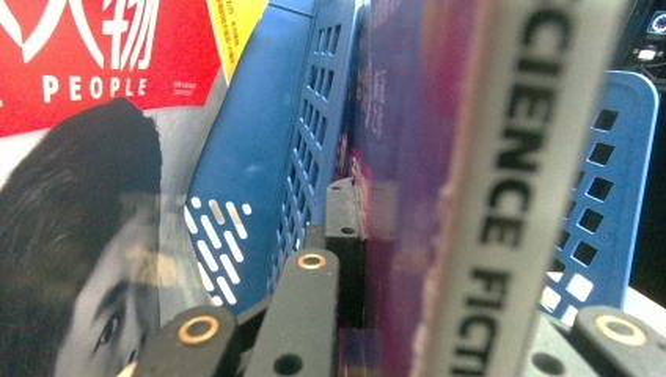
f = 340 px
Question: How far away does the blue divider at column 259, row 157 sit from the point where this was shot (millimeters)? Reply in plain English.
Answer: The range from the camera to the blue divider at column 259, row 157 is 218 millimeters.

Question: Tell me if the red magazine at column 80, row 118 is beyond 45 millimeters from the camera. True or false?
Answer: True

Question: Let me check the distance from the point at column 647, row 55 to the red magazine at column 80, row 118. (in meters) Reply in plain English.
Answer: The distance separating the point at column 647, row 55 and the red magazine at column 80, row 118 is roughly 1.751 meters.

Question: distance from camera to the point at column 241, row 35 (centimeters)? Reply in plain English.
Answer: The distance between the lens and the point at column 241, row 35 is 17.7 centimeters.

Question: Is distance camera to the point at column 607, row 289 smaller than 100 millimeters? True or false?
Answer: False

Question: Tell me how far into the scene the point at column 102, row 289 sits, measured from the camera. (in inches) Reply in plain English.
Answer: The point at column 102, row 289 lies at roughly 4.4 inches from the camera.

